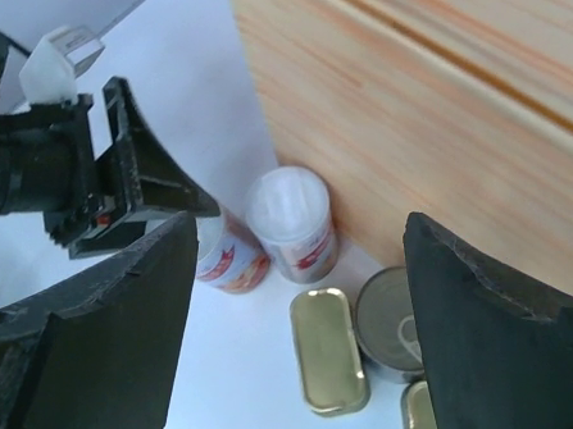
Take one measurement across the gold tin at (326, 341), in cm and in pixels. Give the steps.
Physical size ≈ 9.8 cm
Edges: (316, 289), (340, 413)
Apparent size = √((340 - 316)² + (413 - 289)²) = 126 px
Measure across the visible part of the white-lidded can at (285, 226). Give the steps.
Physical size ≈ 6.0 cm
Edges: (254, 232), (330, 218)
Apparent size = √((330 - 254)² + (232 - 218)²) = 77 px
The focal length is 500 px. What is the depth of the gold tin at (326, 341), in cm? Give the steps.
Distance from the camera = focal length × physical size / apparent size = 500 × 9.8 / 126 = 38.9 cm
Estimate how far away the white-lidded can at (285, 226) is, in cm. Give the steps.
Distance from the camera = focal length × physical size / apparent size = 500 × 6.0 / 77 = 39.0 cm
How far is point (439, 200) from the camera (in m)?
0.287
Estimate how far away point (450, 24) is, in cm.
20.1
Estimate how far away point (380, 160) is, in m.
0.306
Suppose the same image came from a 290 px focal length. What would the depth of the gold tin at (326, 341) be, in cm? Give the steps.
Distance from the camera = focal length × physical size / apparent size = 290 × 9.8 / 126 = 22.6 cm
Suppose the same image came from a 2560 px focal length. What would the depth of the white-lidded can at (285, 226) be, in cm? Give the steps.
Distance from the camera = focal length × physical size / apparent size = 2560 × 6.0 / 77 = 199.5 cm
